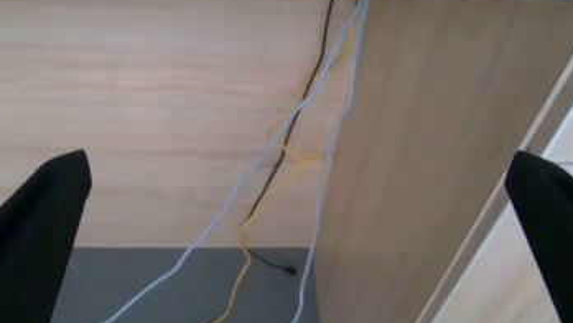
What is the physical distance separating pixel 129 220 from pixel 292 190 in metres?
0.36

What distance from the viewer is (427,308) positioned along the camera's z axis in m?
0.58

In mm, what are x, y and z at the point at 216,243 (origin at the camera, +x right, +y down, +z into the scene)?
(-156, 185, 1232)

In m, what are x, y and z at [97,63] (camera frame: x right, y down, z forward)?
(-0.302, -0.156, 0.886)

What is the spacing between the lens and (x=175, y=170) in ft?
3.50

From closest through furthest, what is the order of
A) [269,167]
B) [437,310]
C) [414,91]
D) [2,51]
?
1. [437,310]
2. [414,91]
3. [2,51]
4. [269,167]

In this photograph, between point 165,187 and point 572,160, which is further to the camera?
point 165,187

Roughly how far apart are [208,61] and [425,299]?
51.3cm

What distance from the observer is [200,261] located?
1.22 m

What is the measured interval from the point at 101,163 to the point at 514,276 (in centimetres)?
78.9

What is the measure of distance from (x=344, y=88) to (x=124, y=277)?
2.077 ft

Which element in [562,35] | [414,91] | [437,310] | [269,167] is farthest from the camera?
[269,167]

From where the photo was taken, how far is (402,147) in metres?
0.68

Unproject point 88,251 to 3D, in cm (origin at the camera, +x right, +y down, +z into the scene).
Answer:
(-44.4, 20.3, 121.7)

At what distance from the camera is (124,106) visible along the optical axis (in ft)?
3.12

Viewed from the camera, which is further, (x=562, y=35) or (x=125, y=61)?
(x=125, y=61)

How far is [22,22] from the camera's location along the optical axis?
2.715 feet

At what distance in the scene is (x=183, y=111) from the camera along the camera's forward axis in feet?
3.15

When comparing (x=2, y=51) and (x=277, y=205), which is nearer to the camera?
(x=2, y=51)

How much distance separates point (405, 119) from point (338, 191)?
367 millimetres

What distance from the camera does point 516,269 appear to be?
1.623ft

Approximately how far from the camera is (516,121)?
417 millimetres

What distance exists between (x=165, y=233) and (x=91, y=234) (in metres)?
0.16
